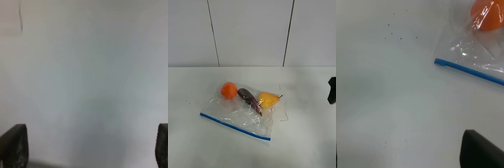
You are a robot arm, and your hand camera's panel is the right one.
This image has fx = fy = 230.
How far is it, along the gripper's heading, from the fingertips to the bag at pixel <474, 52>, in inches?
=> About 14.1 in
Forward gap along the approach axis between gripper tips and the orange at pixel <492, 15>, in inches?
=> About 15.6 in
What lateral offset separates the orange at pixel <492, 15> from the gripper's fingertips, in inches?
=> Right 8.1 in
Should the hand be moved left or right to match up with the bag at pixel <474, 52>?
=> Right
